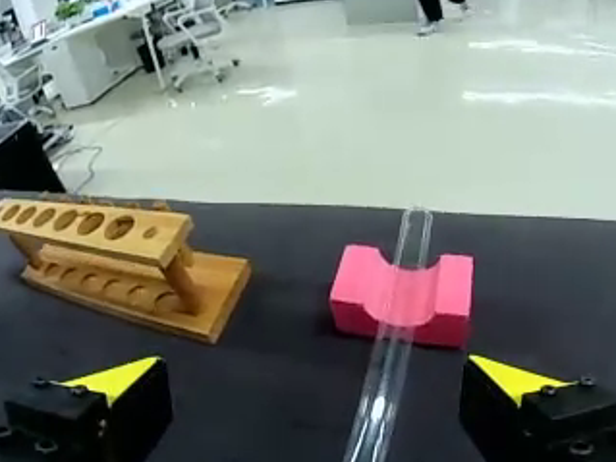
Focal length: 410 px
Question: How far do you reckon the spot at (375, 8) is from the spot at (186, 167)? Report lengths in m.
Answer: 2.45m.

Question: Checking: how far is the spot at (174, 80) from my camera right now? Report lengths in m.
Answer: 3.06m.

Question: Could you estimate how far the spot at (381, 22) is from the camera? Report lengths in m.
Answer: 3.40m.

Question: How far would I have to move to get from the spot at (28, 316) to the spot at (188, 157) in a straight line? Report lengths in m.
Answer: 1.93m.

Question: What depth does the camera see the spot at (28, 316) at? Report lengths in m.
Answer: 0.31m.

Question: Could you estimate how far the spot at (213, 153) is from the camera? Report lengths in m.
Answer: 2.12m.

